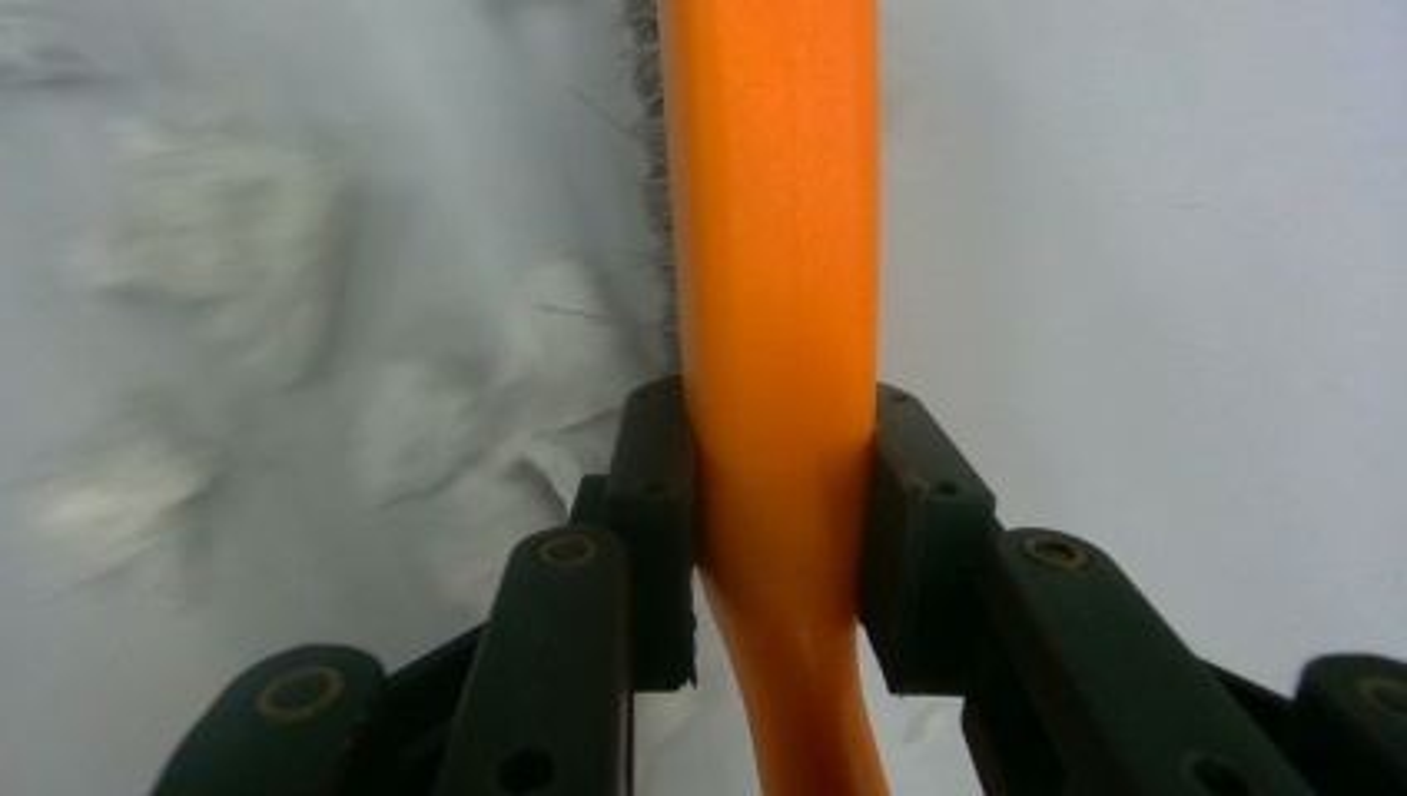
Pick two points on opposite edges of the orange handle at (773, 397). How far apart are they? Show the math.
Physical size ≈ 2.3 cm
Edges: (688, 398), (874, 396)
Size in pixels = sqrt((874 - 688)^2 + (398 - 396)^2) = 186 px
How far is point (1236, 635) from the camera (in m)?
0.175
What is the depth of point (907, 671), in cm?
7.9
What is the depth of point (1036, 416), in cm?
16.8
